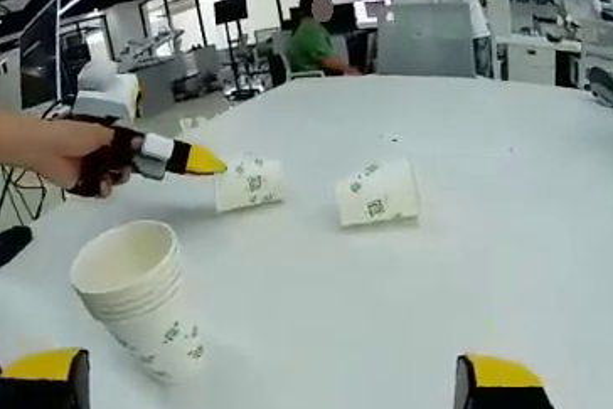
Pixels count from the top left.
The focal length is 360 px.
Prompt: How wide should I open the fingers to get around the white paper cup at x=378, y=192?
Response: About 3.1 in.

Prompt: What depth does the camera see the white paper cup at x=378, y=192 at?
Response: About 13.2 in.

